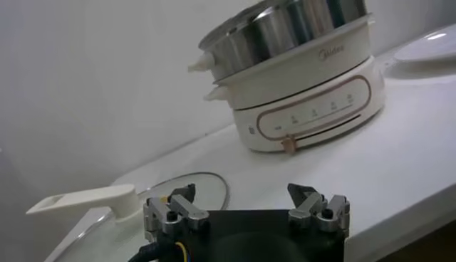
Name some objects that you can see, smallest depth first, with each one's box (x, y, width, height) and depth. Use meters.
- metal steamer pot: [199, 0, 168, 80]; 0.309 m
- white electric cooker: [189, 0, 195, 153]; 0.322 m
- glass pot lid: [55, 172, 174, 90]; 0.359 m
- white plate: [394, 24, 62, 38]; 0.561 m

